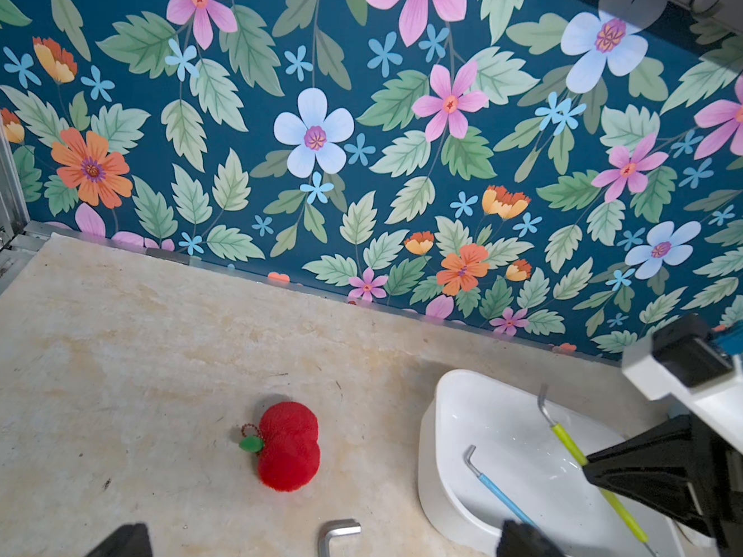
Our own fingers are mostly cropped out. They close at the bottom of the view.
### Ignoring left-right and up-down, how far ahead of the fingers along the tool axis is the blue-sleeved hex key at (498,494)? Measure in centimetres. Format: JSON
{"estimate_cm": 20.7}

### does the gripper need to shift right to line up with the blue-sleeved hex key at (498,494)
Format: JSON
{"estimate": true}

